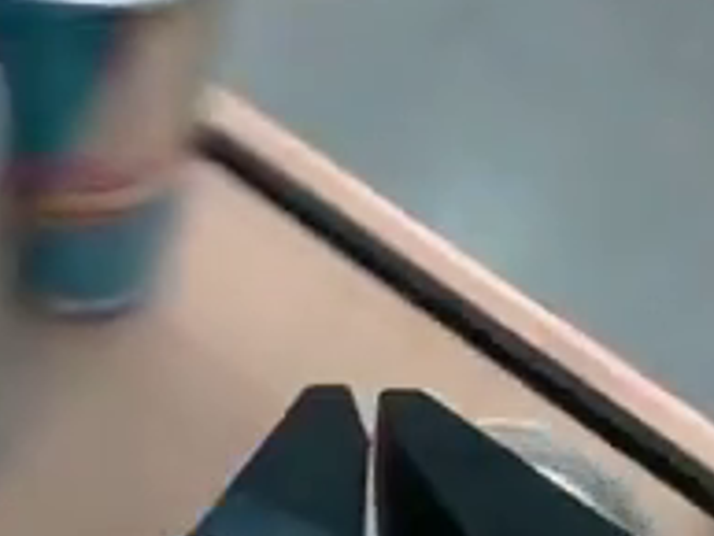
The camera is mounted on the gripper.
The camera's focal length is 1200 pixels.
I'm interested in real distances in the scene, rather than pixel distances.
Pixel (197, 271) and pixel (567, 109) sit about 1.19 m from each other.
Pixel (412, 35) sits 1.45 m from the camera.
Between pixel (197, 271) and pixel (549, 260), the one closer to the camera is pixel (197, 271).
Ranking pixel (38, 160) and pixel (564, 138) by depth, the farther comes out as pixel (564, 138).
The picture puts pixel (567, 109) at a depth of 1.45 m.
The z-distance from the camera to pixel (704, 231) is 1.42 m.
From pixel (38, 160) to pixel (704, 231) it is 1.28 m.
